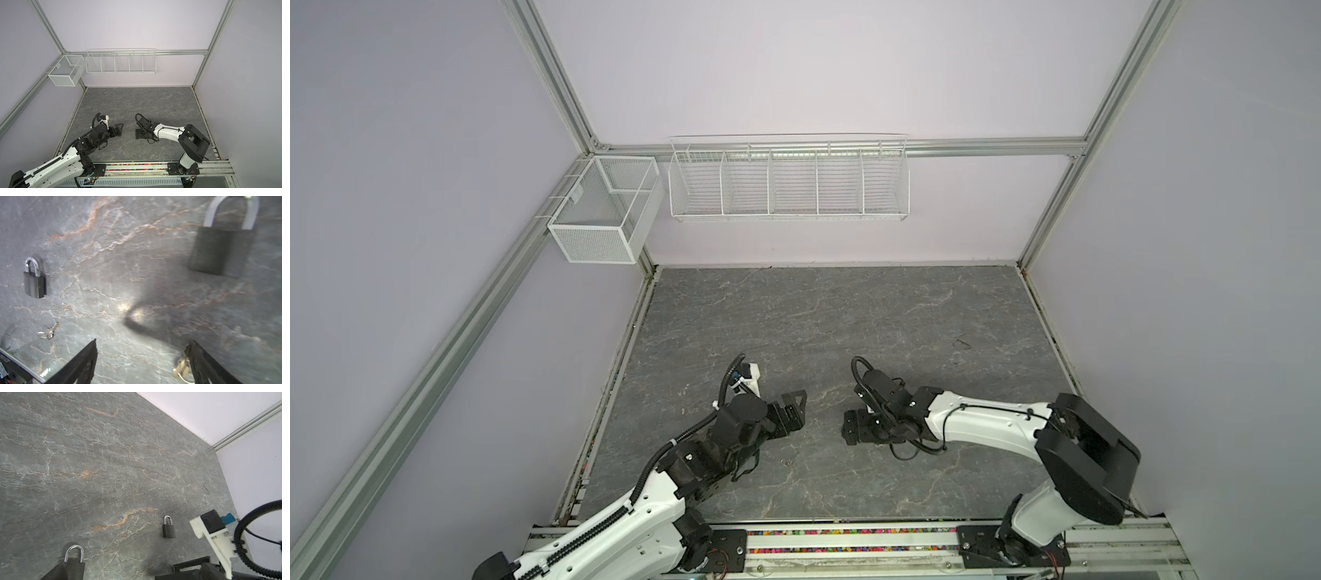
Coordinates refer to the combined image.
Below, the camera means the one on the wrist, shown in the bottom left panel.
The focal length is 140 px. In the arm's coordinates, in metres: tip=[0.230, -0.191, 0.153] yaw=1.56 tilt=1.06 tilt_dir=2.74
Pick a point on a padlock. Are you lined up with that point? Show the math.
Padlock: at (76, 571)
Where the gripper would land, going straight down: (76, 572)
Offset right in the image: about -0.001 m
Offset up in the image: about 0.001 m
Image right, in the arm's axes = (cos(yaw), sin(yaw)) = (cos(1.56), sin(1.56)) = (0.011, 1.000)
Image up, in the arm's axes = (-sin(yaw), cos(yaw)) = (-1.000, 0.011)
Move = offset right * image right + offset up * image up = -0.001 * (0.011, 1.000) + 0.001 * (-1.000, 0.011) = (-0.001, -0.001) m
Goal = tip + move = (0.230, -0.191) + (-0.001, -0.001) = (0.229, -0.192) m
Length of the move = sqrt((-0.001)^2 + (-0.001)^2) = 0.001 m
Lined up (within 0.02 m)? 0.001 < 0.02, so yes
